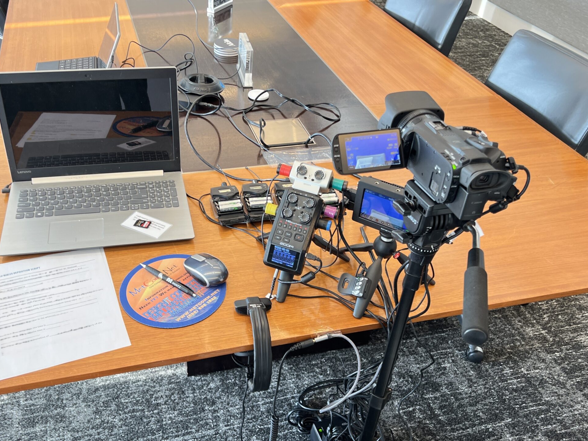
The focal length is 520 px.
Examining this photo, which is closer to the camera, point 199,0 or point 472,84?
point 472,84

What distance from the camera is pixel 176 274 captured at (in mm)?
1098

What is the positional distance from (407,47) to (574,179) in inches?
36.6

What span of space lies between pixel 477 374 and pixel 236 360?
0.82 metres

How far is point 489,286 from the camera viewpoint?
1196 millimetres

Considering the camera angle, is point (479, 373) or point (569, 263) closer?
point (569, 263)

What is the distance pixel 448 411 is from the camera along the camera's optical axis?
170 centimetres

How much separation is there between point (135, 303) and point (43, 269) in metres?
0.22

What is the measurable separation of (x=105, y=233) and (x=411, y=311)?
27.3 inches

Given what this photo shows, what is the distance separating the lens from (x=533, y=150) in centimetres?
165

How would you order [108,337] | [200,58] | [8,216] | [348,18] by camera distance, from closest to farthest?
[108,337] → [8,216] → [200,58] → [348,18]

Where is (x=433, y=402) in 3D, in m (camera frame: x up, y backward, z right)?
(-0.59, -1.71, 0.44)

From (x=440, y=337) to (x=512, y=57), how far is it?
3.39 feet

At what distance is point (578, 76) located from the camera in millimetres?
1691

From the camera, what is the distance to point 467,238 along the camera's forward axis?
4.33ft

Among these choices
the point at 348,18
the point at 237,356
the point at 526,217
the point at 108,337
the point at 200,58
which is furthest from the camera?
the point at 348,18

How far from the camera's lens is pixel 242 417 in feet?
5.17

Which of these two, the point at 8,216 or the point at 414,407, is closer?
the point at 8,216

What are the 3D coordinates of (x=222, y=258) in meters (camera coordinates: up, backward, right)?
(-0.08, -1.16, -0.16)

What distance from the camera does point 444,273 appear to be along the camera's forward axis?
1212 millimetres

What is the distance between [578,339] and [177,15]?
2.04 metres

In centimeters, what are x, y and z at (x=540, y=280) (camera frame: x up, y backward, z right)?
(-14, -122, 55)

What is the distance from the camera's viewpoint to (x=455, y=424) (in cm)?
166
